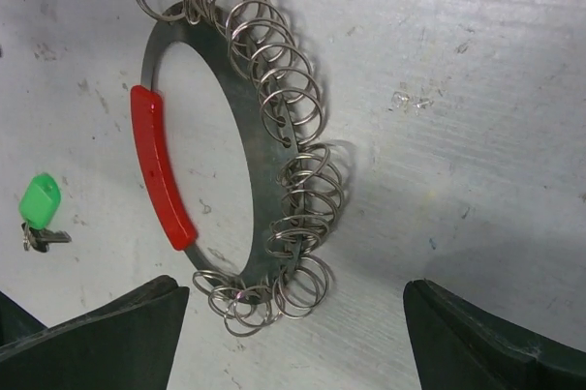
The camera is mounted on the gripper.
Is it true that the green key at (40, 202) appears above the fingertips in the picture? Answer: yes
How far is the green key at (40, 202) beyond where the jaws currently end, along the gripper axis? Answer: approximately 109 mm
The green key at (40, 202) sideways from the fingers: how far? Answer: 168 mm left
